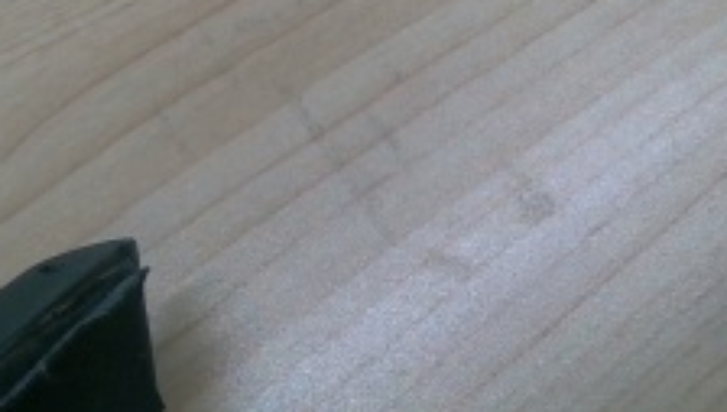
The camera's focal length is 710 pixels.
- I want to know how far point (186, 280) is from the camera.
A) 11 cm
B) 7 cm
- A
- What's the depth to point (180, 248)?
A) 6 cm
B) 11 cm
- B
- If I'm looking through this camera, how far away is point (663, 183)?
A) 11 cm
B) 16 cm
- A
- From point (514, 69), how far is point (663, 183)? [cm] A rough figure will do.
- 3 cm
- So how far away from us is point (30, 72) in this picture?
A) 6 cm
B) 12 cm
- B
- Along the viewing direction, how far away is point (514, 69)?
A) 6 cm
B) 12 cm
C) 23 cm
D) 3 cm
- B
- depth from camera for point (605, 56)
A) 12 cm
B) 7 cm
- A
